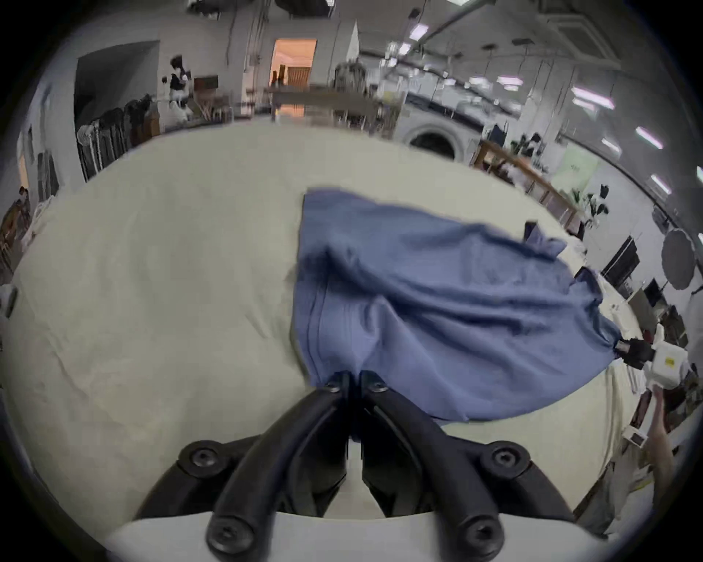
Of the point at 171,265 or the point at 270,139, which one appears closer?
the point at 171,265

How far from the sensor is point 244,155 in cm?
34.9

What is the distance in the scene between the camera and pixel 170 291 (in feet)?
0.463

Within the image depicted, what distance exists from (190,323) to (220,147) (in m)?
0.480

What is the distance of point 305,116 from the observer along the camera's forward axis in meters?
1.439

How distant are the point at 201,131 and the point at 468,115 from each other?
1506 mm

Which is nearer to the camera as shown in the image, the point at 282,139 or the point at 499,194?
the point at 282,139

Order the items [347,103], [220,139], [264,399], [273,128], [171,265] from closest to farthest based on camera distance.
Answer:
[264,399], [171,265], [220,139], [273,128], [347,103]

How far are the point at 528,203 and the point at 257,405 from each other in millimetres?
1284

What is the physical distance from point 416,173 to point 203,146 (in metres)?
0.563

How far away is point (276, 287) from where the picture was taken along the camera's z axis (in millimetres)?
174

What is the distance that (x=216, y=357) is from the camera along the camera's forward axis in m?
0.125

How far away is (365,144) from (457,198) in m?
0.366

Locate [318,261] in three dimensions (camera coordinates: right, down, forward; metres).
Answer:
(-0.031, -0.019, 0.193)

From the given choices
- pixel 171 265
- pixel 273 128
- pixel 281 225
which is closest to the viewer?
pixel 171 265

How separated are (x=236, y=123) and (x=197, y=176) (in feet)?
2.082

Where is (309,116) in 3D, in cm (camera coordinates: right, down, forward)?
(-37.1, -145.3, 143.0)

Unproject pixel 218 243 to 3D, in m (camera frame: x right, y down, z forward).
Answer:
(-0.140, -0.040, 0.187)

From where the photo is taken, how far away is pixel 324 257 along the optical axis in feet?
0.638

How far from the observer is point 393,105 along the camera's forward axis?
101.8 centimetres

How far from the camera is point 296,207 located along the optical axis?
25.4cm

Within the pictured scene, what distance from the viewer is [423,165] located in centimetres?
56.9

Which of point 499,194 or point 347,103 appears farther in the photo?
point 347,103
